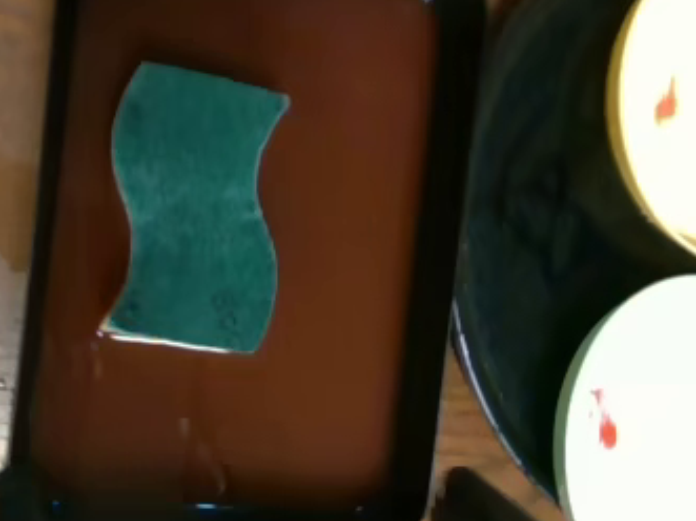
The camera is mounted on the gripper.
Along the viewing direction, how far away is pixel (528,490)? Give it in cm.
~39.0 cm.

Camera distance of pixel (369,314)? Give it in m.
~0.341 m.

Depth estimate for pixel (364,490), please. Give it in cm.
~34.5 cm.

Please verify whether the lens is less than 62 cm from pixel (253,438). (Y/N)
Y.

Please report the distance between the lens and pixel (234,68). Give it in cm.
~31.2 cm.

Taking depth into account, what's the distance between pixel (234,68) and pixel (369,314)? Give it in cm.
~13.4 cm.

